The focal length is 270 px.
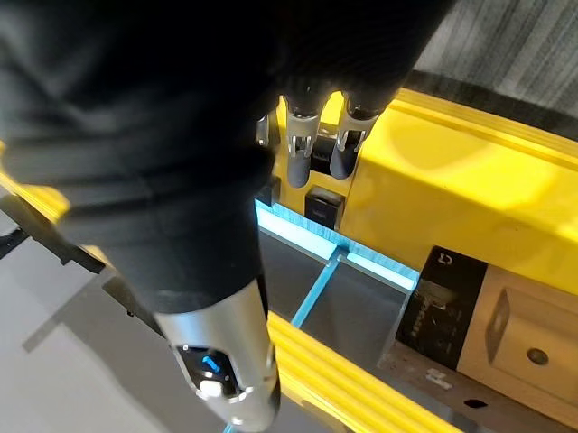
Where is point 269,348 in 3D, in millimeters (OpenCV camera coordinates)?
(-4, 49, 110)

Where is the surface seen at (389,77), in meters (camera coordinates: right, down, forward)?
(0.032, -0.044, 0.081)

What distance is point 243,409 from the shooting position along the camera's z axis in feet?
0.36

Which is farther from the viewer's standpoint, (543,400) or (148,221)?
(543,400)

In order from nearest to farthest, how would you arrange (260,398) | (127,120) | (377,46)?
1. (127,120)
2. (377,46)
3. (260,398)

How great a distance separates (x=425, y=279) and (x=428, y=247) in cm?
7.2

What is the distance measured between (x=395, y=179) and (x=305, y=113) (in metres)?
0.46

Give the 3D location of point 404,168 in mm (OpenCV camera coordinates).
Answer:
(240, -114, 529)

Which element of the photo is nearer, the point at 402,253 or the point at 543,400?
the point at 543,400

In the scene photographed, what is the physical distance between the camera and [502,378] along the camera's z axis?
498mm

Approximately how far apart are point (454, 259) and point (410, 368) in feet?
0.85

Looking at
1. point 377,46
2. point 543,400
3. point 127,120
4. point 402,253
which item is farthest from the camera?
point 402,253

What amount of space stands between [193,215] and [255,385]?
77 mm

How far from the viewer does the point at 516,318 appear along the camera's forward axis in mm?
546

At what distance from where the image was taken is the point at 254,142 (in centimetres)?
6.9

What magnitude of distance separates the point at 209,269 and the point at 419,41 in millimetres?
83

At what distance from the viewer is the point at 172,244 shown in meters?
0.07

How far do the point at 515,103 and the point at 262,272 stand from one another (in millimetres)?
660

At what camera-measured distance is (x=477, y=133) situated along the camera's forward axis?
0.55 meters

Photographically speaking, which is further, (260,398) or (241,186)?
(260,398)

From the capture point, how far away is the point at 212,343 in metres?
0.09

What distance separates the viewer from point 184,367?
0.10m

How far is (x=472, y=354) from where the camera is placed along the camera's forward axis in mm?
527
